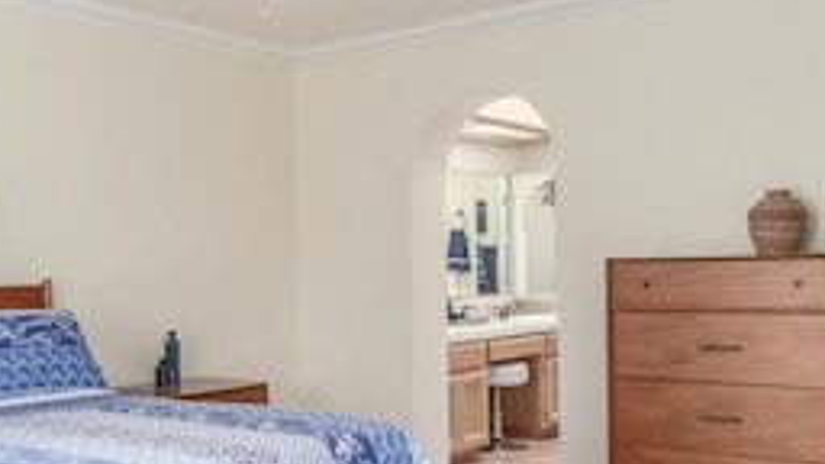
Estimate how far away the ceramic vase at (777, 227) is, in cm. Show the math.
Endpoints: (777, 188), (777, 258)
Physical size ≈ 26.6 cm
Size in pixels = 258 − 188 = 70 px
Focal length ≈ 1050 px
Distance from the camera = focal length × physical size / size in pixels = 1050 × 26.6 / 70 = 399.0 cm
